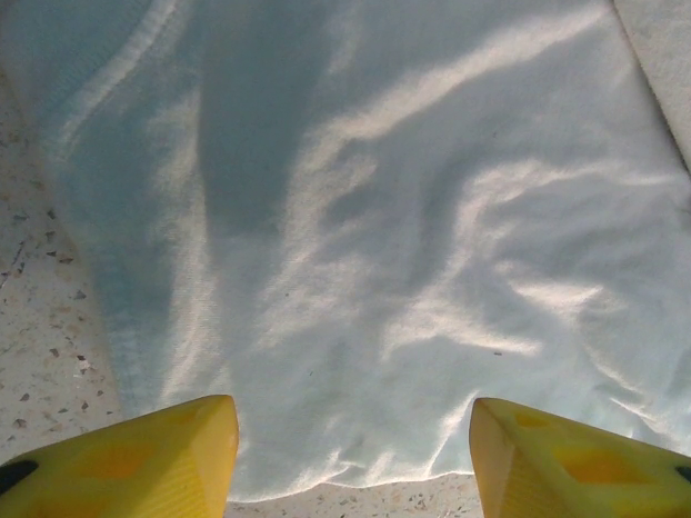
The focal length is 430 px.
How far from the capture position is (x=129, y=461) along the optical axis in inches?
2.78

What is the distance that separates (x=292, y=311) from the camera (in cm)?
14.6

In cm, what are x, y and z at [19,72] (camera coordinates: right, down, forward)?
(-8.2, -4.7, 10.8)

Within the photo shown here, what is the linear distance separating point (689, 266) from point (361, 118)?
0.552ft

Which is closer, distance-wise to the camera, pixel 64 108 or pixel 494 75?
pixel 64 108

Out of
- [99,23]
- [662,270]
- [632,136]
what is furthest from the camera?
[662,270]

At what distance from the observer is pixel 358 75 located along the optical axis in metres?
0.131

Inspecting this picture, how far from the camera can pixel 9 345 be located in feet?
0.410

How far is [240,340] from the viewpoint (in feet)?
0.473

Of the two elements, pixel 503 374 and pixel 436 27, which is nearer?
pixel 436 27

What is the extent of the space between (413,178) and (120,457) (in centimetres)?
11.3

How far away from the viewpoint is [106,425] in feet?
0.457

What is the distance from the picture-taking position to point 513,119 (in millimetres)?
149

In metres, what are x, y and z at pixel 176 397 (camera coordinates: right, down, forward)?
(-0.056, 0.046, 0.143)

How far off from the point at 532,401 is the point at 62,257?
0.609 ft

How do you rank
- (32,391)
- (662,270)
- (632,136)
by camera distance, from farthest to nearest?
(662,270) > (632,136) > (32,391)

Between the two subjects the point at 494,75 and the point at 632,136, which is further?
the point at 632,136

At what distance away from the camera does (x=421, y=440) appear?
0.576ft

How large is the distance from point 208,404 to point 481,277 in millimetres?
114

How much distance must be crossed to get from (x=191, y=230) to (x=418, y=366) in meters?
0.096

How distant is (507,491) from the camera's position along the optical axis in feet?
0.239

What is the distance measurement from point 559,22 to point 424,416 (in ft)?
0.494

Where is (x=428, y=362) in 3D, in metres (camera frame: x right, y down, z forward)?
(0.032, 0.040, 0.166)
